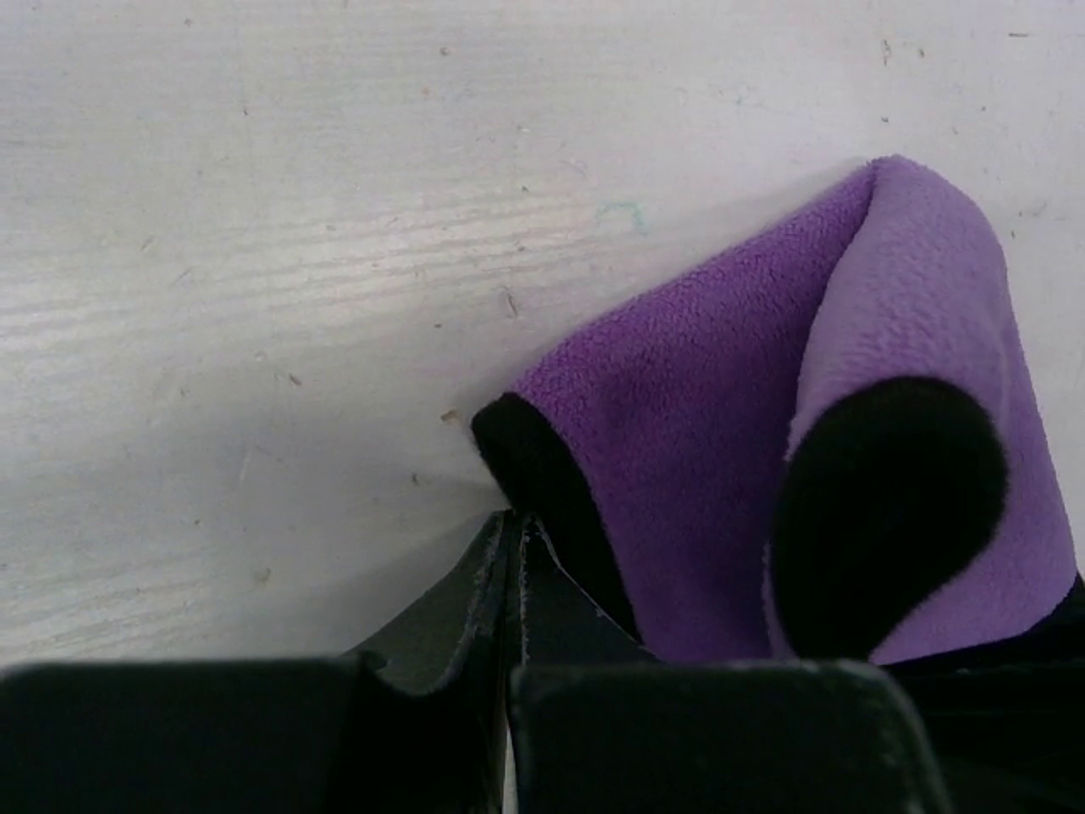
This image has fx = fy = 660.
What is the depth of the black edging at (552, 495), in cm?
15.4
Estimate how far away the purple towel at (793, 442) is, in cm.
17.0
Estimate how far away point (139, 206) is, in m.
0.123
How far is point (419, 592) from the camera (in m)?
0.145
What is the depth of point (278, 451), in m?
0.134
